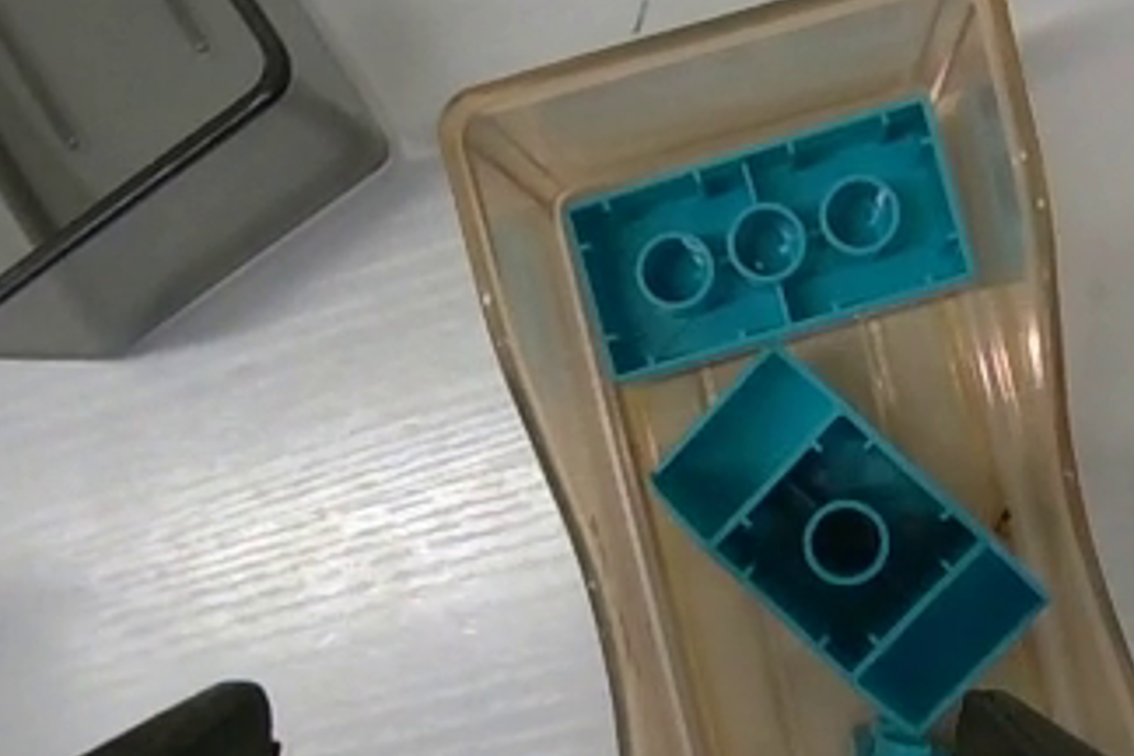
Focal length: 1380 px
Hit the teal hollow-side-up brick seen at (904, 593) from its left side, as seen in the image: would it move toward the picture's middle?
no
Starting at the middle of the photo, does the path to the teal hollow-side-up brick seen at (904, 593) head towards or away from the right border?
towards
